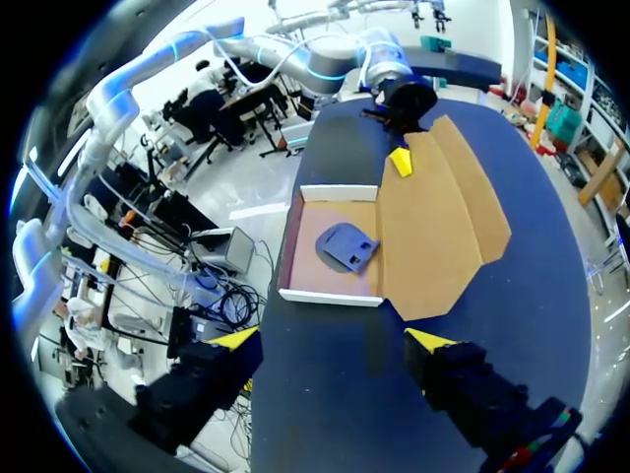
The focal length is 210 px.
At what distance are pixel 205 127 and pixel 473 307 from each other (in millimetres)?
3039

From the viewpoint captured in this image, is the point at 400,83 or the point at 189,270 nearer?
the point at 400,83

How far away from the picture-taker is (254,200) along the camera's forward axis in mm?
1615

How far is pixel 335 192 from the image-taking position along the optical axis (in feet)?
1.221

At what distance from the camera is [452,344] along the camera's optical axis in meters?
0.074

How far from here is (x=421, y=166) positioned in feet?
0.782

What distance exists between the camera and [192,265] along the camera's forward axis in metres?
1.111

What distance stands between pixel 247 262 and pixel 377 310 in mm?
1064

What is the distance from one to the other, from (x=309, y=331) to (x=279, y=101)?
2532 mm

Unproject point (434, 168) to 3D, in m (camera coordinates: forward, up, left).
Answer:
(0.215, 0.104, -0.129)

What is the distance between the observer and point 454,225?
0.608 ft

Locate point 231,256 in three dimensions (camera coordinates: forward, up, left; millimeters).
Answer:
(1058, -20, 543)

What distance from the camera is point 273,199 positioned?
1546mm

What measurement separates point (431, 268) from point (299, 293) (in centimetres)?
17.9

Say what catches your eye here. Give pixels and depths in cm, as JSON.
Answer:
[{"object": "phone stand", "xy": [347, 244], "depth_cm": 32.8}]

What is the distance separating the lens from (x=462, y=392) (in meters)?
0.046

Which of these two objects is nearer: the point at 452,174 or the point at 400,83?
the point at 452,174

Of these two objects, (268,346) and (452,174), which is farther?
(268,346)
